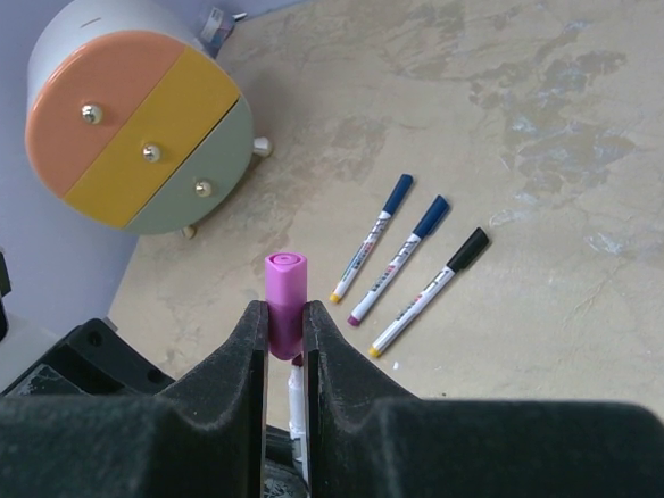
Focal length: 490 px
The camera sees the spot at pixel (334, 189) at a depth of 21.3 in.
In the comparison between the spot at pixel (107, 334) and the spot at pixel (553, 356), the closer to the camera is the spot at pixel (107, 334).
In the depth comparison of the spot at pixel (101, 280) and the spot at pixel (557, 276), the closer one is the spot at pixel (557, 276).
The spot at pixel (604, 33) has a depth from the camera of 17.1 in.
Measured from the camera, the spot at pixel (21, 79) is 24.6 in away.
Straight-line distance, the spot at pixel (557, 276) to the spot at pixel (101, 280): 25.0 in.
